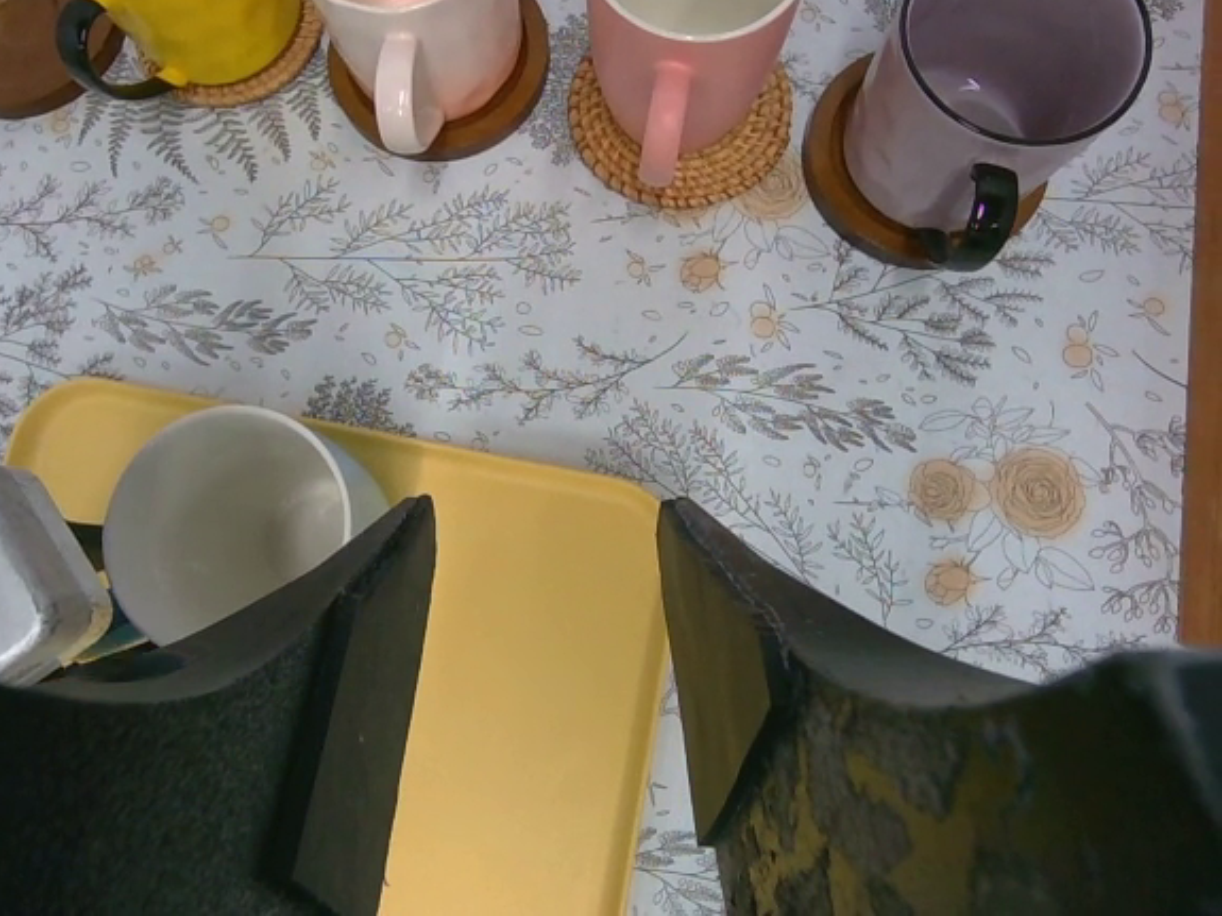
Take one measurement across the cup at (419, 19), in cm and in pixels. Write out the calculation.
True size ≈ 8.2 cm
Edge pixels: (329, 27), (519, 12)
Size in the image = √((519 − 329)² + (27 − 12)²) = 191 px
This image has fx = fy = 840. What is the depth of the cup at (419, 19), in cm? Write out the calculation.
Distance from the camera = focal length × true size ÷ size in the image = 840 × 8.2 ÷ 191 = 36.1 cm
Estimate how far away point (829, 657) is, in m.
0.077
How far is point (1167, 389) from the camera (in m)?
0.360
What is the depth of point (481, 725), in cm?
34.6
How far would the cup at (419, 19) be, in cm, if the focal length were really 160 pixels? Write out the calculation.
Distance from the camera = focal length × true size ÷ size in the image = 160 × 8.2 ÷ 191 = 6.9 cm
